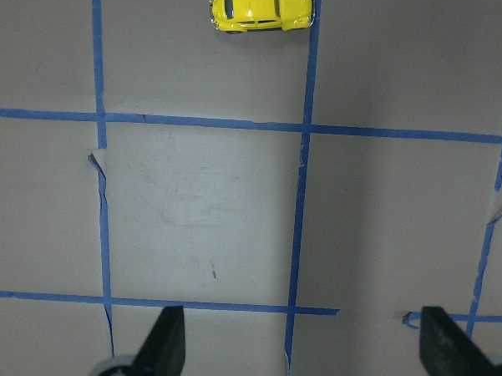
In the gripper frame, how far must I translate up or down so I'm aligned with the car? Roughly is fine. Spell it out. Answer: Twenty centimetres up.
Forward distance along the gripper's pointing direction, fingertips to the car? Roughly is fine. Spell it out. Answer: Twenty-seven centimetres.
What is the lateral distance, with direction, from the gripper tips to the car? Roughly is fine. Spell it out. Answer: Four centimetres to the left.
